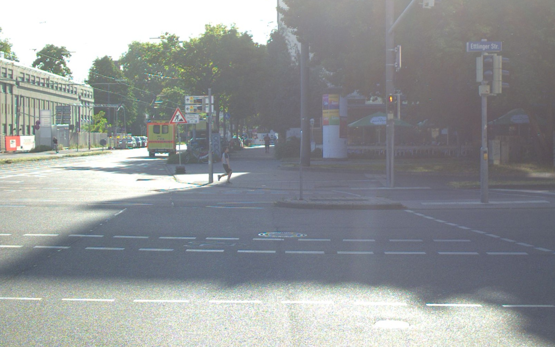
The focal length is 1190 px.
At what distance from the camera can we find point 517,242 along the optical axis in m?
18.1

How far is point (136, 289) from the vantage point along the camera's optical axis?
12.4m

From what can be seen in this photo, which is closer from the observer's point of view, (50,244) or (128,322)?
(128,322)

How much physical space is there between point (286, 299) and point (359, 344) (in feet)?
8.76

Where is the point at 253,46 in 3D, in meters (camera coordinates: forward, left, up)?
(77.84, 1.59, 8.19)

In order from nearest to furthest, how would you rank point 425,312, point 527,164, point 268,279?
point 425,312 < point 268,279 < point 527,164

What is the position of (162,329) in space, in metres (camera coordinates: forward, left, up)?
(9.88, 0.95, -1.28)

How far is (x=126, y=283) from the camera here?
1288 cm

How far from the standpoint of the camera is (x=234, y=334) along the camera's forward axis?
971 centimetres

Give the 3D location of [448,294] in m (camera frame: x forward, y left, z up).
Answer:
(12.33, -1.77, -1.24)

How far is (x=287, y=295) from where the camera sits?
39.7 ft

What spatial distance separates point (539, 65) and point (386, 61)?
5.77m

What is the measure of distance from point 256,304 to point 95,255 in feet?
15.7

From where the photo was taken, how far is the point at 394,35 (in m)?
45.2

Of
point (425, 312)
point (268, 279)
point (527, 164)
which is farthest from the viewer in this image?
point (527, 164)

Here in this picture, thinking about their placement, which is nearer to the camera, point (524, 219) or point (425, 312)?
point (425, 312)

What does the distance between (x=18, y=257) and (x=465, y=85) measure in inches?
1354

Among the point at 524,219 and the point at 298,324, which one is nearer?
the point at 298,324

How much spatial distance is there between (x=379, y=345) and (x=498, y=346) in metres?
0.93

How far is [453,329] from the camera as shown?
33.2 ft

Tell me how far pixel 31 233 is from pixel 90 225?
1.50 meters

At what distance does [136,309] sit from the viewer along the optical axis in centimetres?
1092

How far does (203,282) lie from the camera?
1297 cm
